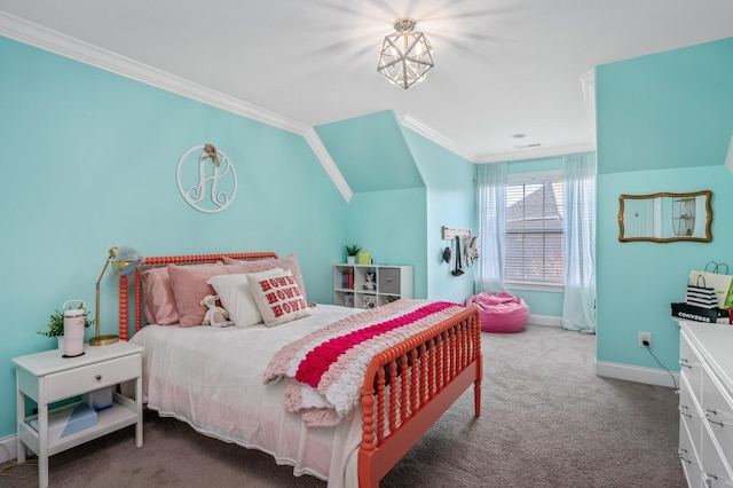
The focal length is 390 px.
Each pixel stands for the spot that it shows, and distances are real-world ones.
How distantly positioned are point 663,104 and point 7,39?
4.28 metres

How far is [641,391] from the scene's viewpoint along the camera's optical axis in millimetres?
3107

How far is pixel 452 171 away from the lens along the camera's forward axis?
17.1 ft

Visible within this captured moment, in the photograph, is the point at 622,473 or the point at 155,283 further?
the point at 155,283

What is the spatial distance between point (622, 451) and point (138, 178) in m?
3.57

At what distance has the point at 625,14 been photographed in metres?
2.15

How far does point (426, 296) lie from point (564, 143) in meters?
2.72

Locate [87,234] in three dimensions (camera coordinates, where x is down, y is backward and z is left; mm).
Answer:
(-63, -2551, 1811)

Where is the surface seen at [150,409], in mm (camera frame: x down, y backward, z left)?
(1093, -2594, 1425)

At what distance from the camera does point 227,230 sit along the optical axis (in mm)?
3438

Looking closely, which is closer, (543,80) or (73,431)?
(73,431)

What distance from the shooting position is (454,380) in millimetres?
2355

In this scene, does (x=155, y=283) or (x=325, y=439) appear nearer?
(x=325, y=439)

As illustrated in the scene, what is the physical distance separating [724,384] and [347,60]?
2577 millimetres

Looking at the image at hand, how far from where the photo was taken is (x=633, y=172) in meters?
3.35

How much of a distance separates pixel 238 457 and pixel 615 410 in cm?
255

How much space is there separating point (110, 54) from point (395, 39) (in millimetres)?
1886

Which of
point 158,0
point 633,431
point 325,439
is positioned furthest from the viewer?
point 633,431

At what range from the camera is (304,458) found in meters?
1.69

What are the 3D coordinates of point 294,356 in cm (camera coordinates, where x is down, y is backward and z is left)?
(52, -182, 33)

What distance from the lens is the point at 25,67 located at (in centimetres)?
230

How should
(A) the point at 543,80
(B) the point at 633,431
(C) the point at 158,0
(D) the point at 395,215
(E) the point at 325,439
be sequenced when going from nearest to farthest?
(E) the point at 325,439, (C) the point at 158,0, (B) the point at 633,431, (A) the point at 543,80, (D) the point at 395,215

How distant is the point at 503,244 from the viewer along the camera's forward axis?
5730mm
